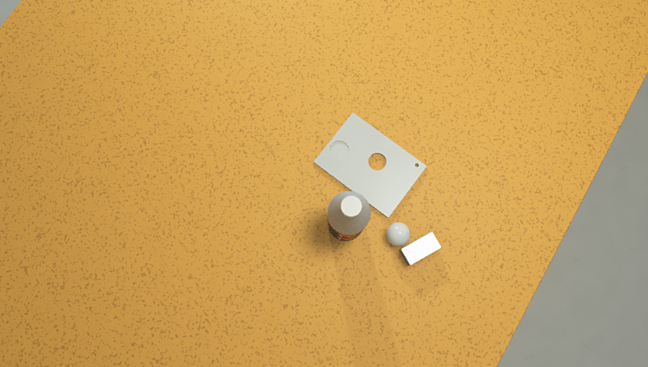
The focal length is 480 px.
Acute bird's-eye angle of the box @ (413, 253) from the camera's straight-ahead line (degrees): 62
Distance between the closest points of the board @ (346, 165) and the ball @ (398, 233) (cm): 1.7
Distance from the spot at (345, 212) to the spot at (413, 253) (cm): 23.4
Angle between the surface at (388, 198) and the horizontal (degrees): 0
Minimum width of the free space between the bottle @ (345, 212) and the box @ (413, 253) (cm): 7.6
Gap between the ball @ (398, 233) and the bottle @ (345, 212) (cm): 4.3
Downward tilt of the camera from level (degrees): 79
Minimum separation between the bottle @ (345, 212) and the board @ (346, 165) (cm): 2.2
